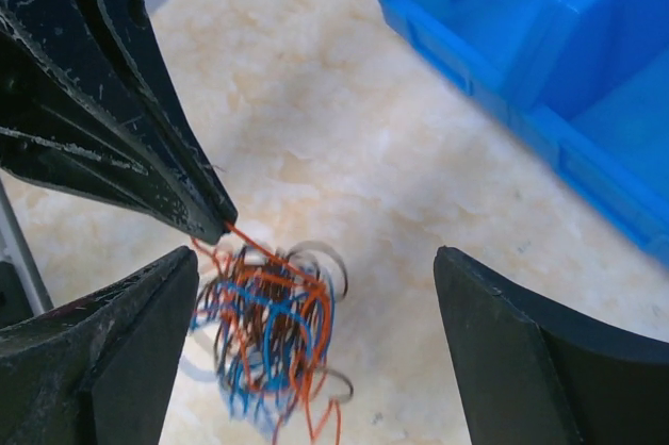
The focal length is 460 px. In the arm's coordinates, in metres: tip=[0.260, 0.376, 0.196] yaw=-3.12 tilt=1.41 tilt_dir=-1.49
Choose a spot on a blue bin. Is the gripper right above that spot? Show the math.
Blue bin: pixel (604, 34)
Where the gripper would land: (410, 357)
Error right in the picture ≈ 0.140 m
Error up in the picture ≈ 0.153 m
Picture right, in the arm's axes = (cos(yaw), sin(yaw)) = (cos(-3.12), sin(-3.12)) = (-1.000, -0.022)
Picture up, in the arm's axes = (-sin(yaw), cos(yaw)) = (0.022, -1.000)
Move = error right × picture right + error up × picture up = 0.140 × (-1.000, -0.022) + 0.153 × (0.022, -1.000) = (-0.137, -0.156) m
Target = tip + move = (0.260, 0.376) + (-0.137, -0.156) = (0.123, 0.220) m
Distance to move = √((-0.137)² + (-0.156)²) = 0.208 m
Lined up (within 0.02 m)? 0.208 ≥ 0.02, so no
